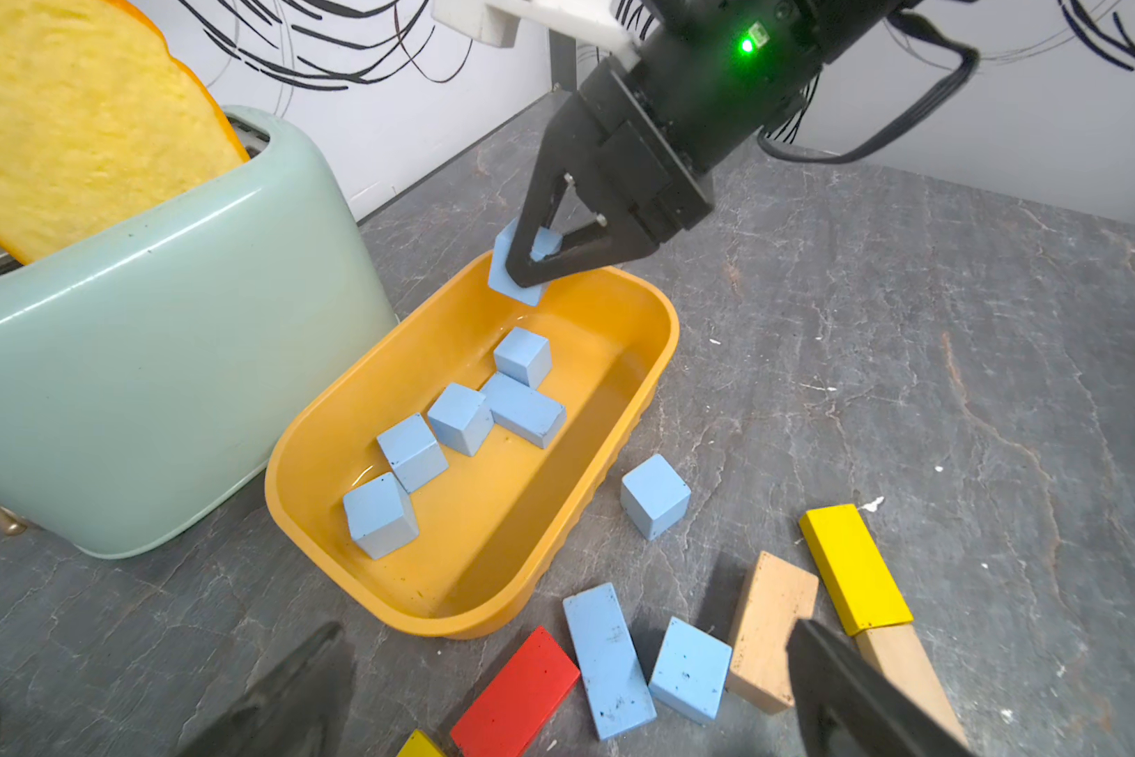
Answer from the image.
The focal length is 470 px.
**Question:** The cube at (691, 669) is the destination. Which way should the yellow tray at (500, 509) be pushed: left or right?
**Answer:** right

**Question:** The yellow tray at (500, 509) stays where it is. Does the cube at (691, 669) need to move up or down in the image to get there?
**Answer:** up

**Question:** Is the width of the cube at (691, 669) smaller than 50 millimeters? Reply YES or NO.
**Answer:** YES.

